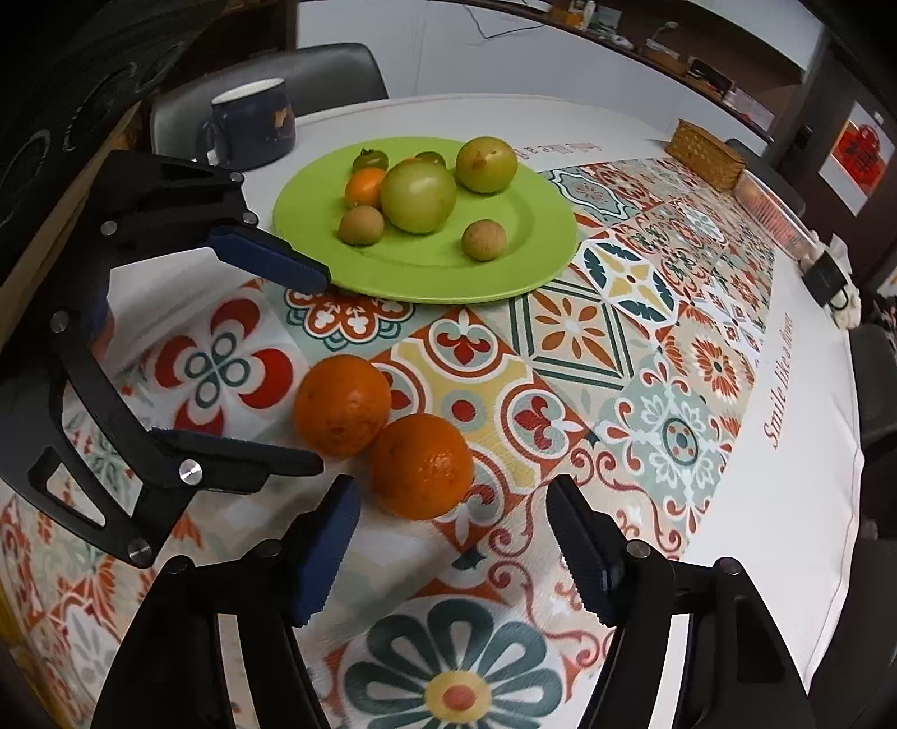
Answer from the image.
Q: How wide does the small orange fruit seen at (421,461) measure?
A: The width of the small orange fruit seen at (421,461) is 37 mm.
Q: Estimate the distance between the camera and the small orange fruit seen at (421,461).
A: Along the camera's viewing axis, the small orange fruit seen at (421,461) is 115 mm out.
